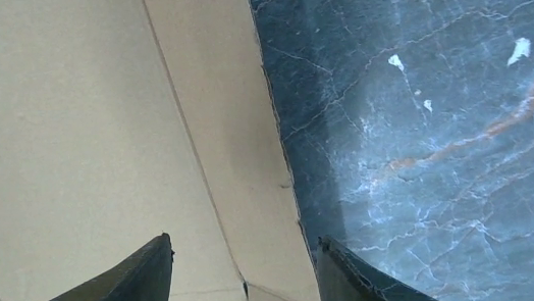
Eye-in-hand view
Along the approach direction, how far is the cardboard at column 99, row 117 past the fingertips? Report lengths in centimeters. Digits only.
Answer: 7.7
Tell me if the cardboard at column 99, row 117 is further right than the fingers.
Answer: no
